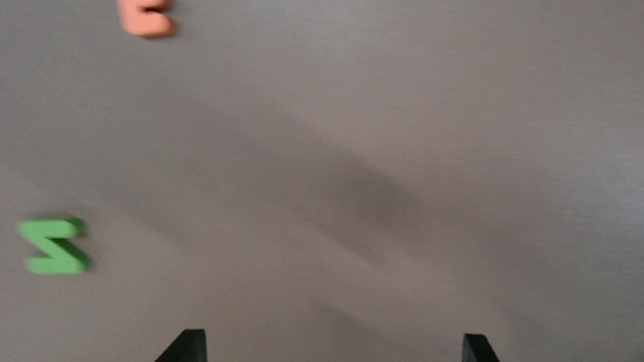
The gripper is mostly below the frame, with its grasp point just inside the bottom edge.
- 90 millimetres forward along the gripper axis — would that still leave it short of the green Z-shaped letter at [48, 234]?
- nope
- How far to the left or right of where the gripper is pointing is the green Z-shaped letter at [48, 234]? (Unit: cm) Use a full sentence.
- The left-right offset of the green Z-shaped letter at [48, 234] with respect to the end effector is 15.5 centimetres to the left.
